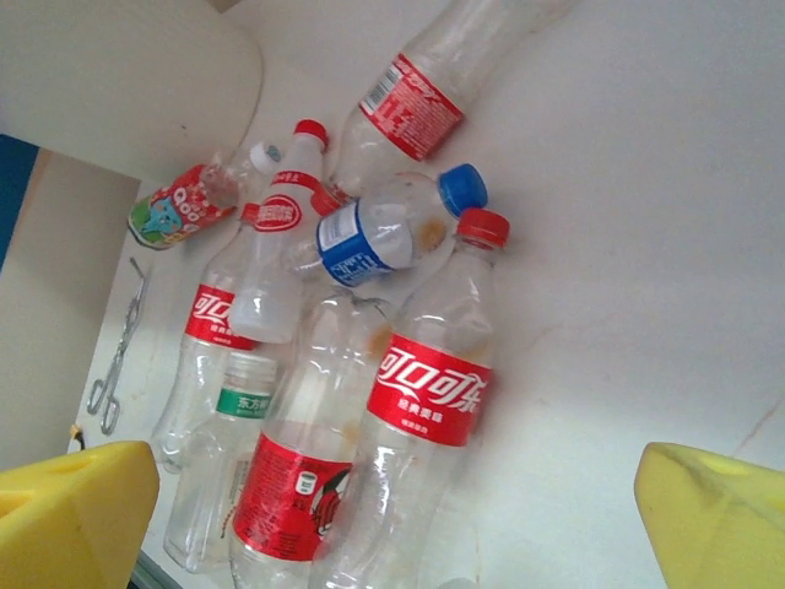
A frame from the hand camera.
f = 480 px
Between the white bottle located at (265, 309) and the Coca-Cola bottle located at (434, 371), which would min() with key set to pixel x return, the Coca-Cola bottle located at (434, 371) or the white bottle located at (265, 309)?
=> The white bottle
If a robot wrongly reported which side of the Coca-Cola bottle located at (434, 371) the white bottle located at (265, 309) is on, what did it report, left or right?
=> Right
